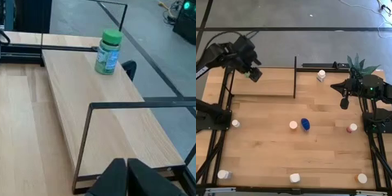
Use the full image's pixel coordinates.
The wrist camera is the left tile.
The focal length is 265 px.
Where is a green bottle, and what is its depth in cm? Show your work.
Location: (108, 52)
Edges: (103, 74), (113, 30)
Span in pixels = sqrt((113 - 103)**2 + (74 - 30)**2) = 45 px
Real span ~ 10.6 cm
Distance from the camera = focal length * real span / span in pixels = 265 * 10.6 / 45 = 62.4 cm
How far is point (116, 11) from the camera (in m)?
4.132
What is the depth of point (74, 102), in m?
0.542
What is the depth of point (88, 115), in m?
0.327
